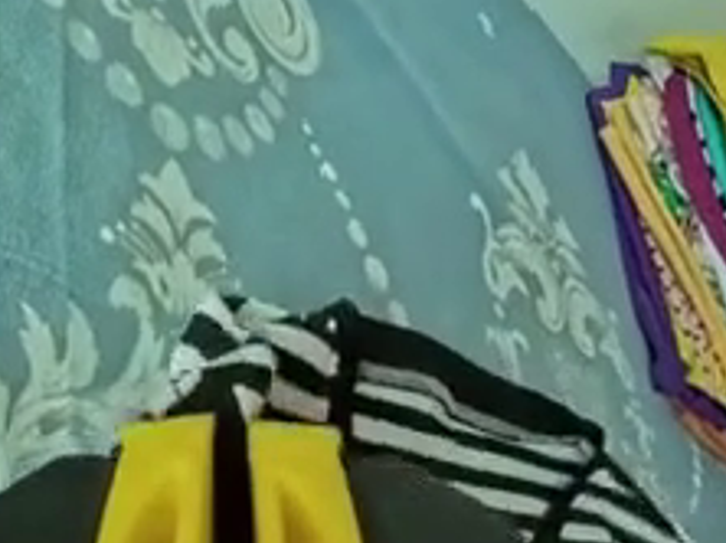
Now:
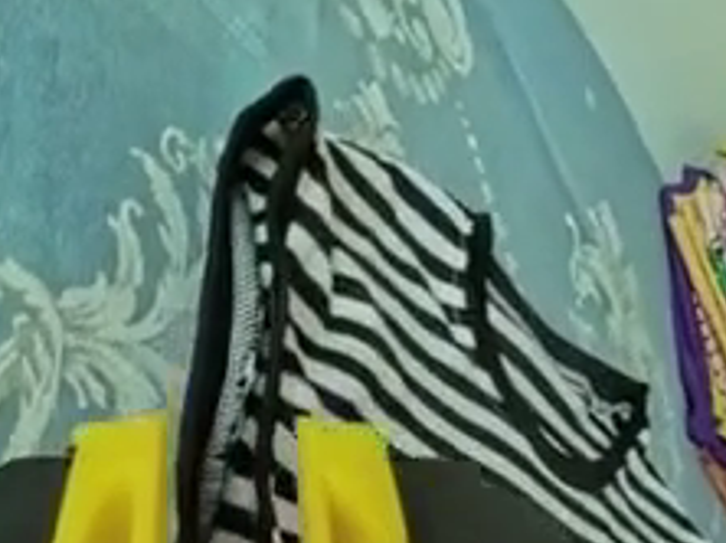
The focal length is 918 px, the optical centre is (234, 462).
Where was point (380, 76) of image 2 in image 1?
[178, 147]
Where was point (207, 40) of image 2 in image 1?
out of view
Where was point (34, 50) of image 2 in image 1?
out of view
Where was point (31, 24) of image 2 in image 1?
out of view
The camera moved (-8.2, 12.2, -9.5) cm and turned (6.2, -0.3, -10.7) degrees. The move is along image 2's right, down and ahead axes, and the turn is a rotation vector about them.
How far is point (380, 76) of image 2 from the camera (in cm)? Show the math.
In image 1: (178, 147)
Lens distortion: too large to triangulate
Depth ≈ 47.9 cm
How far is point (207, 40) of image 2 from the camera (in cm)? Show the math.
In image 1: out of view, so can't triangulate
Depth ≈ 35.1 cm
